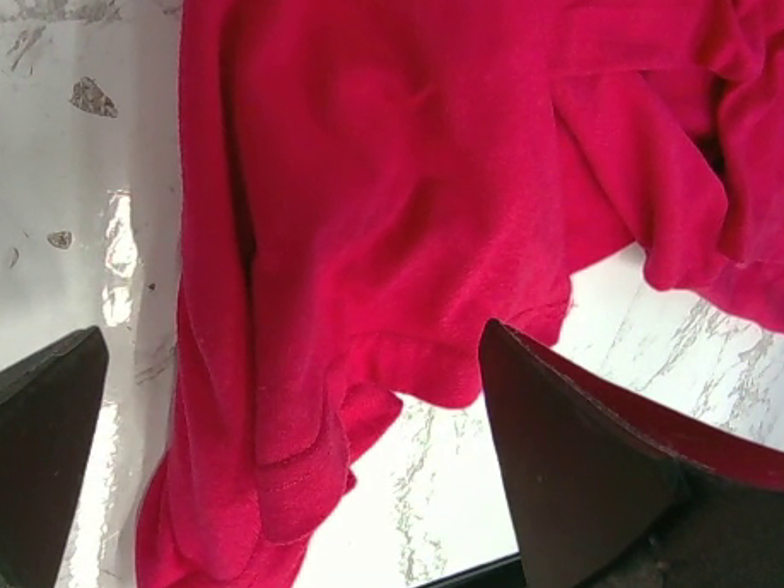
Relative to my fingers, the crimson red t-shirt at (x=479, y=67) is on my right.
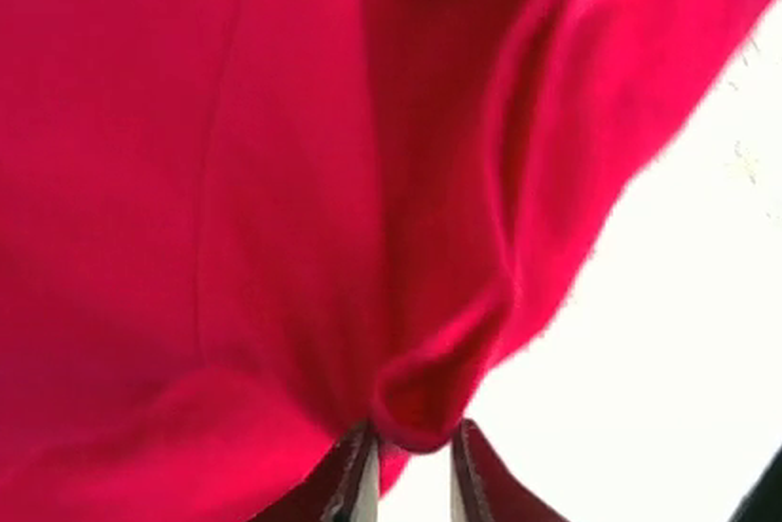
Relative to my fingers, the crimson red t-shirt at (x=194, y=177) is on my left.
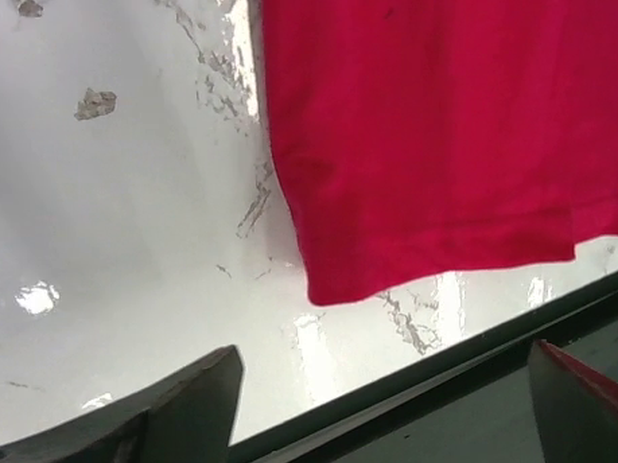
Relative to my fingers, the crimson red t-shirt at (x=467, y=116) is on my right.
